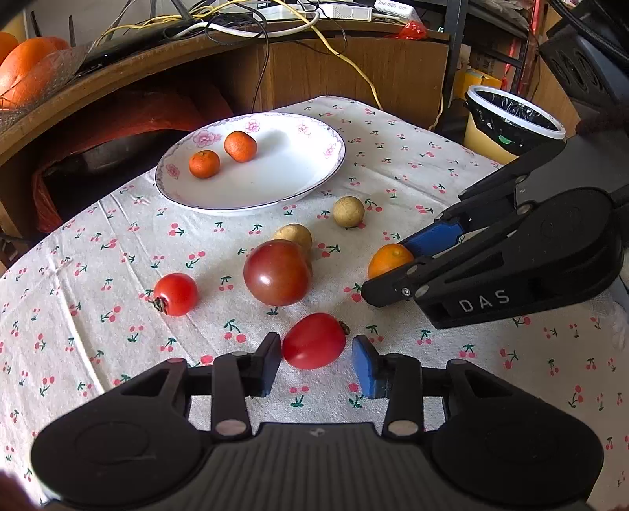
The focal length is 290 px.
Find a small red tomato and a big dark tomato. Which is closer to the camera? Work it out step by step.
Small red tomato: pixel (314, 340), depth ≈ 14.0 cm
Big dark tomato: pixel (277, 272), depth ≈ 16.1 cm
Depths: 14.0 < 16.1
Closer to the camera: small red tomato
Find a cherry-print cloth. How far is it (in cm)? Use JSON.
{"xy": [412, 164], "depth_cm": 29.1}
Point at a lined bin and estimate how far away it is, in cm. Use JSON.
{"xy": [511, 118], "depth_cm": 42.6}
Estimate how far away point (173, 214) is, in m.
0.24
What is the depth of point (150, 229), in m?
0.23
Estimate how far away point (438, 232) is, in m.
0.17
